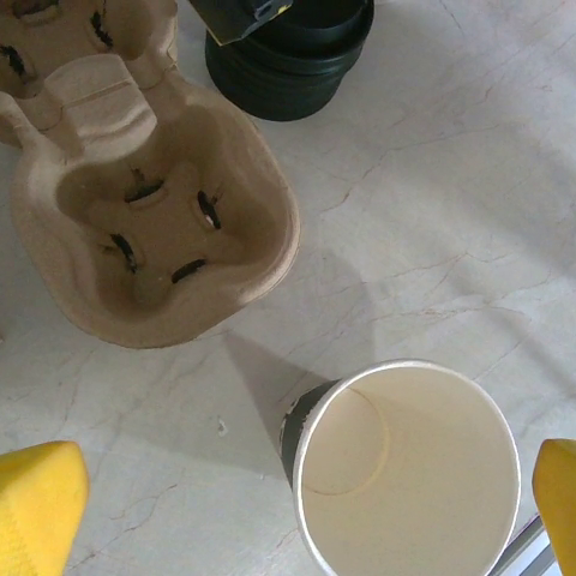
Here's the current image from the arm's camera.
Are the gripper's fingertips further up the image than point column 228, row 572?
Yes.
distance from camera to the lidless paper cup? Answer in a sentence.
From the lens, the lidless paper cup is about 250 millimetres away.
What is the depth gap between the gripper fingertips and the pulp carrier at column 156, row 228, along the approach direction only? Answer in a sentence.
Counting only the direction the gripper points, the pulp carrier is ahead of the jaw tips by 161 millimetres.
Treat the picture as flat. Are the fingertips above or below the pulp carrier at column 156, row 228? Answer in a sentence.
In the picture, the fingertips are below the pulp carrier at column 156, row 228.
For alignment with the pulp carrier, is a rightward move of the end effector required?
No
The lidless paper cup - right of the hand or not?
Yes
